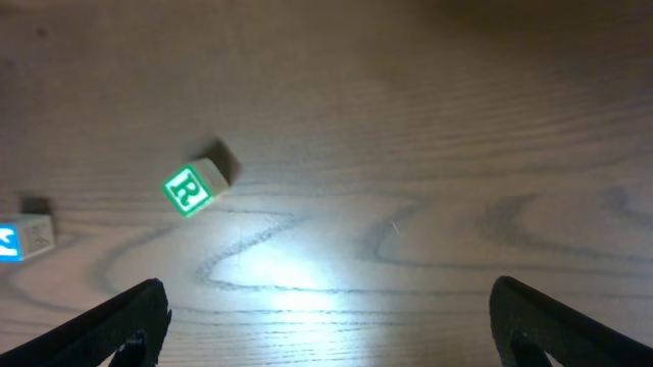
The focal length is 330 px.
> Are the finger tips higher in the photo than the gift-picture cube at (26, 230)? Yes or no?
no
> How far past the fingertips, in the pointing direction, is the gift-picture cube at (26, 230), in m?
0.145 m
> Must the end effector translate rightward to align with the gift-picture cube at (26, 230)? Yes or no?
no
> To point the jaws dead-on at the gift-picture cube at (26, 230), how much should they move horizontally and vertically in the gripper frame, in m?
left 0.235 m and down 0.071 m
